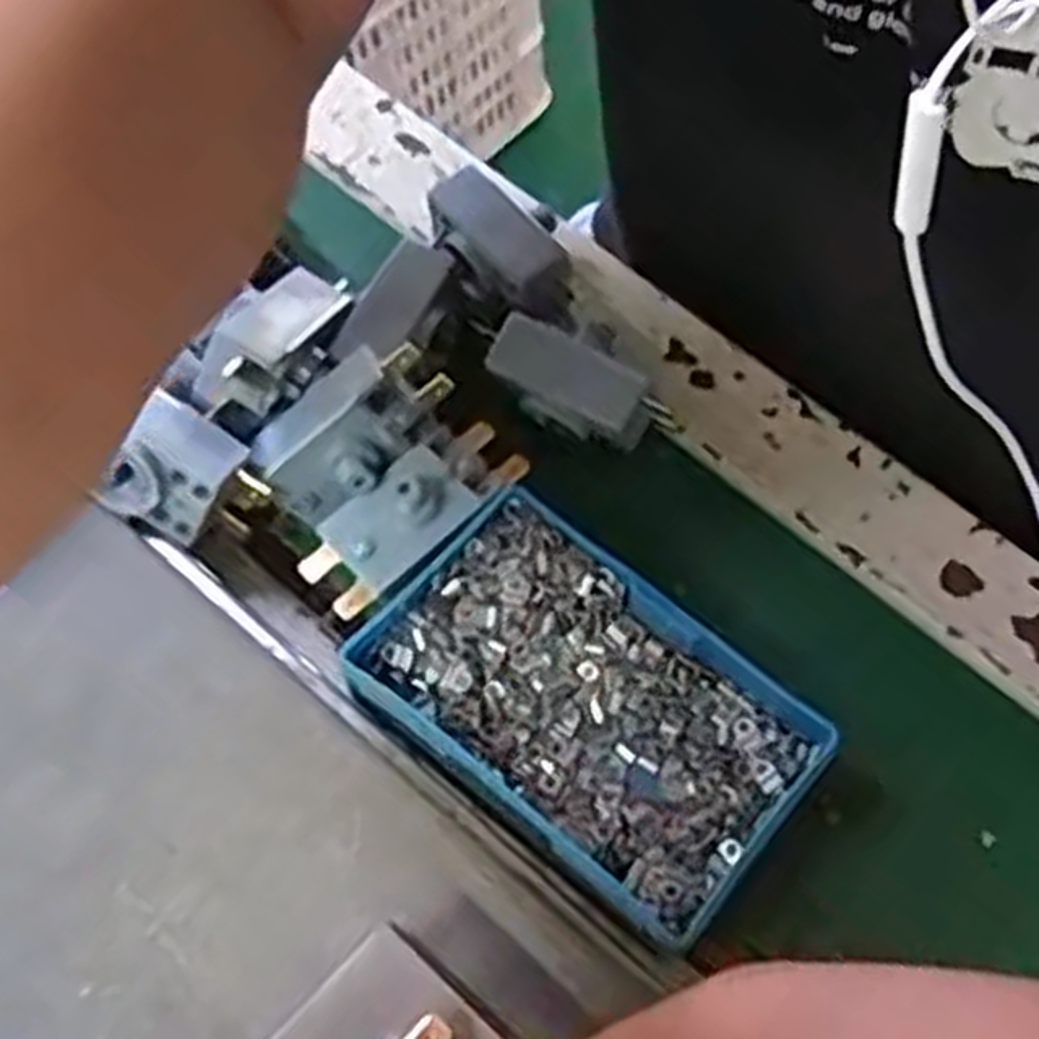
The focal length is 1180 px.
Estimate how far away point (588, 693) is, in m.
0.30
